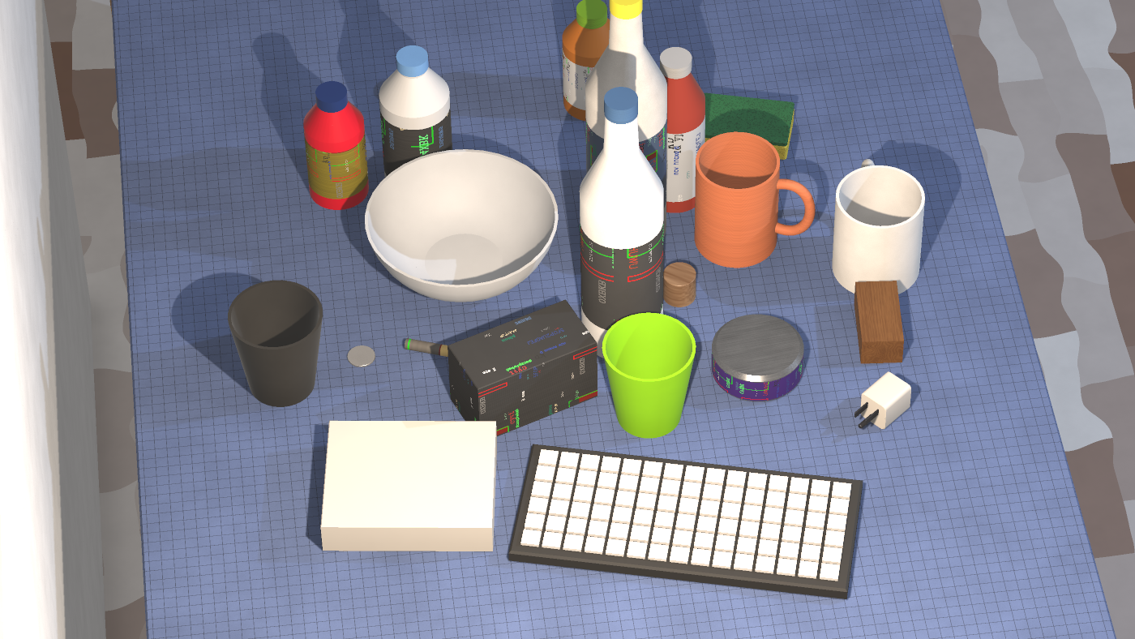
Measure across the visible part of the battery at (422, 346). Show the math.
Actual span ≈ 4.0 cm
Opposite edges: (404, 343), (447, 351)
Apparent span = √((447 - 404)² + (351 - 343)²) = 44 px
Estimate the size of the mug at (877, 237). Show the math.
Actual span ≈ 11.0 cm
Opposite edges: (875, 281), (882, 165)
Apparent span = √((882 - 875)² + (281 - 165)²) = 116 px
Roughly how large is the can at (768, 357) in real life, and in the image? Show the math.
Actual span ≈ 8.3 cm
Opposite edges: (712, 356), (803, 359)
Apparent span = √((803 - 712)² + (359 - 356)²) = 91 px
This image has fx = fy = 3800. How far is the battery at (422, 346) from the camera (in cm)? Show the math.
Distance = focal length × actual span / apparent span = 3800 × 4.0 / 44 = 345.5 cm
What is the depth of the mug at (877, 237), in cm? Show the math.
Distance = focal length × actual span / apparent span = 3800 × 11.0 / 116 = 360.3 cm
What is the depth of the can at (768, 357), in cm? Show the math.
Distance = focal length × actual span / apparent span = 3800 × 8.3 / 91 = 346.6 cm
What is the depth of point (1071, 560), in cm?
336.2
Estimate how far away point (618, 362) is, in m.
3.464
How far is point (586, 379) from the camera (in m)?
3.478
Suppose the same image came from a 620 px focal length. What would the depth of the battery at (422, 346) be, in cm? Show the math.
Distance = focal length × actual span / apparent span = 620 × 4.0 / 44 = 56.4 cm
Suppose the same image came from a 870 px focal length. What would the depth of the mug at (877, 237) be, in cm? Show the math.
Distance = focal length × actual span / apparent span = 870 × 11.0 / 116 = 82.5 cm
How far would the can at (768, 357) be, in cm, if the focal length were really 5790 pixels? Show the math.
Distance = focal length × actual span / apparent span = 5790 × 8.3 / 91 = 528.1 cm
